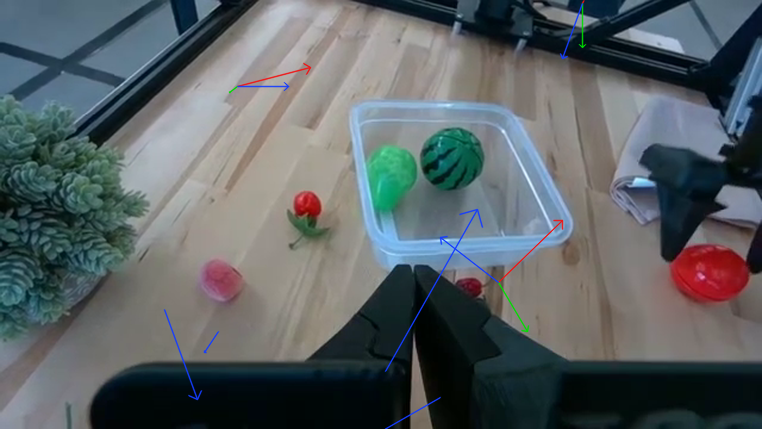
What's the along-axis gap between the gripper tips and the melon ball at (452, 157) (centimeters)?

about 25.9 cm

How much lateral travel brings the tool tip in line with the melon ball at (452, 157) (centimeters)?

5.3 cm to the right

